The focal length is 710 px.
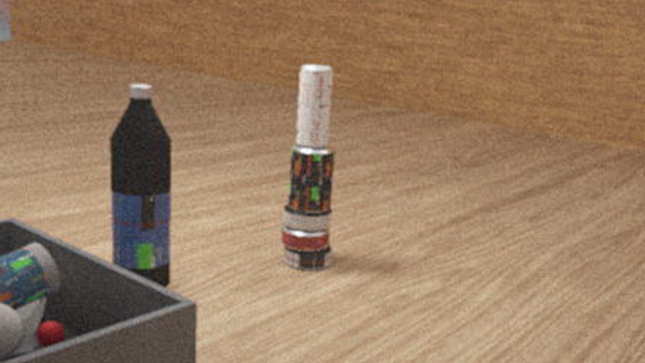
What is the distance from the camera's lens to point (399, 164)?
7.126 ft

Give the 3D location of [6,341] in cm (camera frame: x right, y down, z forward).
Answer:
(-31.5, 16.1, 71.5)

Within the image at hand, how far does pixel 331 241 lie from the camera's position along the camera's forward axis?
1407 millimetres

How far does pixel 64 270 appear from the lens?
945 mm

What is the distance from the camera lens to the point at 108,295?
885 millimetres

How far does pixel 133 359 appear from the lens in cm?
73.7

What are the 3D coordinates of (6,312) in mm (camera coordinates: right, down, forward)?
(-318, 133, 725)

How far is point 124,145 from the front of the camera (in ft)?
3.44

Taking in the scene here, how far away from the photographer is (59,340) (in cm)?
90.3

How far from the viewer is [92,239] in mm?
1322

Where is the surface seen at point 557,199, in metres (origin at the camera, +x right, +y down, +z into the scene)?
(0.634, 0.051, 1.877)

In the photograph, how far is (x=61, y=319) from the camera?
971mm
